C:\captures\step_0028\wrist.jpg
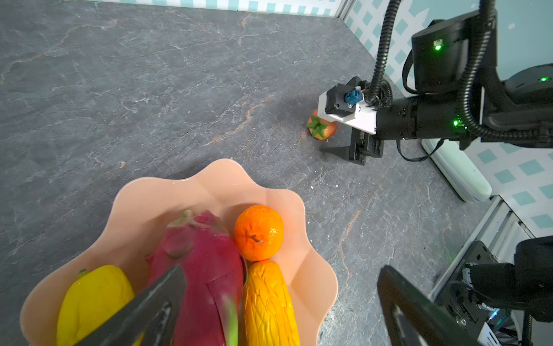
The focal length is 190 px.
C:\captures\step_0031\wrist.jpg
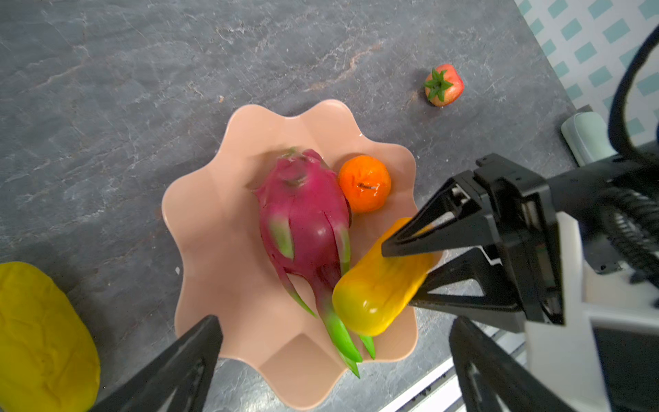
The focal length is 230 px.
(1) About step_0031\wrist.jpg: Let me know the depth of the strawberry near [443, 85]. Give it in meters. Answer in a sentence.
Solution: I'd say 0.342 meters.
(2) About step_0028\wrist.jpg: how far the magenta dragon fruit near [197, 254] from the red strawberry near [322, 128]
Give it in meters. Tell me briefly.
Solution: ~0.278 meters
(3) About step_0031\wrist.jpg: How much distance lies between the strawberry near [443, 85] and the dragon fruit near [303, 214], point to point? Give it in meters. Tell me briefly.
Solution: Somewhere around 0.299 meters.
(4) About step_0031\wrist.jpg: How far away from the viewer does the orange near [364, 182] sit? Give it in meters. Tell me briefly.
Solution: 0.236 meters, roughly.
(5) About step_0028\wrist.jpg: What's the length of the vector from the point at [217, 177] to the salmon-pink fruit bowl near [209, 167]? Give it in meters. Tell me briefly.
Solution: roughly 0.015 meters
